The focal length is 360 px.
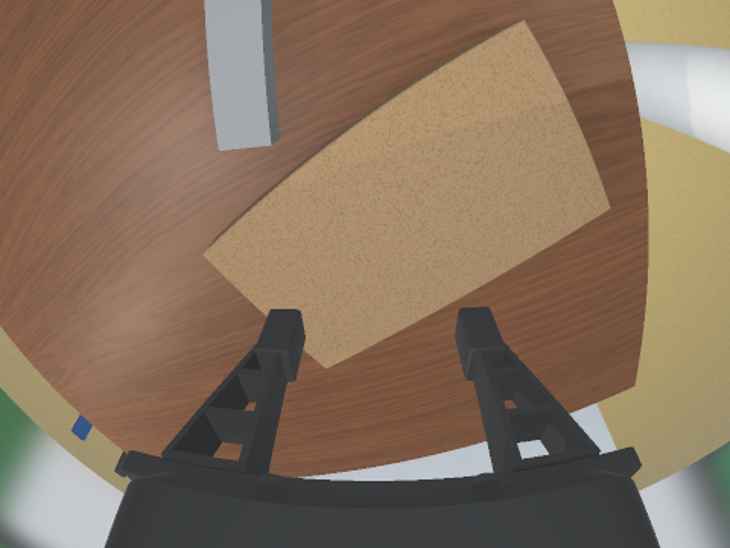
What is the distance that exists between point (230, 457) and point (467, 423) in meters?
0.293

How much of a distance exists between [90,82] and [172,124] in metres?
0.077

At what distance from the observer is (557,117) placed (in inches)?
5.80

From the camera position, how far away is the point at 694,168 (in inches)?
36.87

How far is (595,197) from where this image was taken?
6.59 inches

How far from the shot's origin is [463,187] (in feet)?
0.563

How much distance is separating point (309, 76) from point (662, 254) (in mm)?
1630

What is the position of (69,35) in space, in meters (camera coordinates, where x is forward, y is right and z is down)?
(0.144, -0.203, -0.159)

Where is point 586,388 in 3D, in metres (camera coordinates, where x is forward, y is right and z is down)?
(0.295, 0.219, 0.115)

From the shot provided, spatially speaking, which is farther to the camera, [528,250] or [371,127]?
[528,250]

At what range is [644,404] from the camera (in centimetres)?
172.7

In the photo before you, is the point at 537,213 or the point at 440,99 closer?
the point at 440,99

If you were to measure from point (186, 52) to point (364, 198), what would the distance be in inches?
5.37

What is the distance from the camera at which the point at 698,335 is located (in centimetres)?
140.2

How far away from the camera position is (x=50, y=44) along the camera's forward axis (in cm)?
14.5

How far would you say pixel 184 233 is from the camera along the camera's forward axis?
0.223 metres

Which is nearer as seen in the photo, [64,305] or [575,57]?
[575,57]
